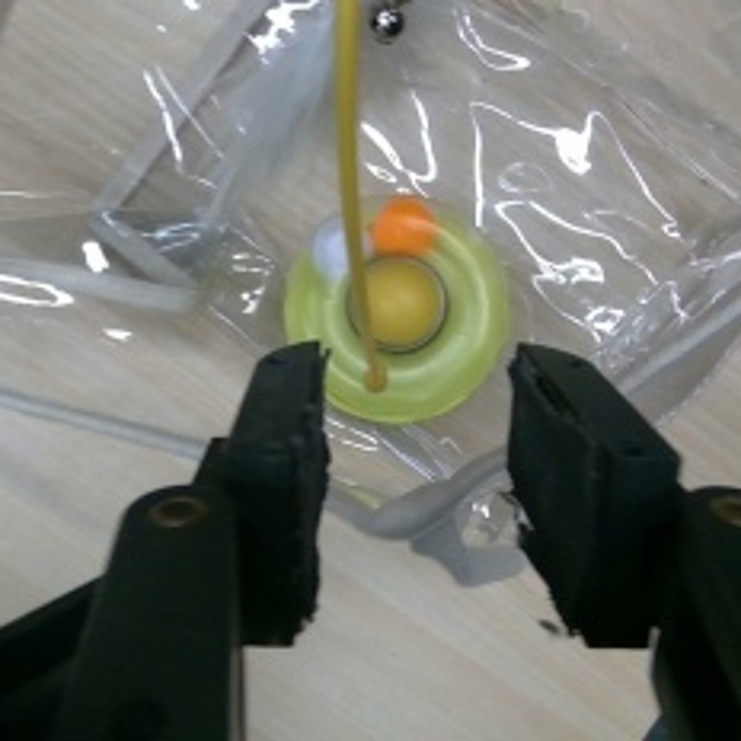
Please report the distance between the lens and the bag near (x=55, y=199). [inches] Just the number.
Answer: 11.9
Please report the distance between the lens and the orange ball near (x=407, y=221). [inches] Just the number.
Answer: 10.1
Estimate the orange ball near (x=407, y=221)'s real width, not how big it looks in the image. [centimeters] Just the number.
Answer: 2.2
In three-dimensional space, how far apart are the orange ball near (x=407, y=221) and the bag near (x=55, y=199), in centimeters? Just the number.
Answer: 15.8
